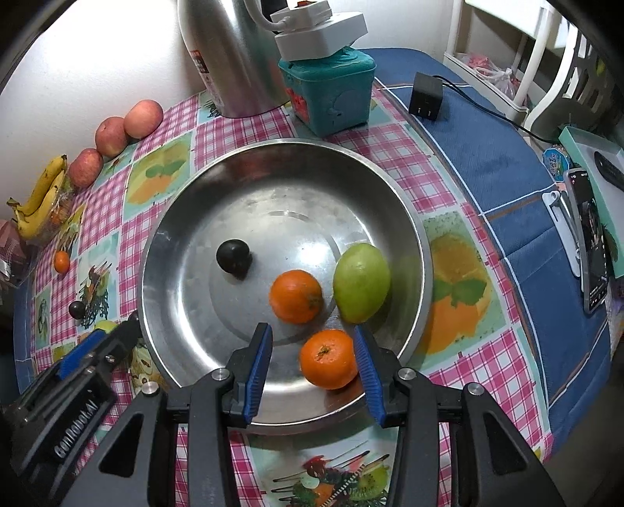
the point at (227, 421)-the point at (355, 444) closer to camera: The point at (227, 421).
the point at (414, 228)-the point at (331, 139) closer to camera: The point at (414, 228).
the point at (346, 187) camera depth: 19.4 centimeters.
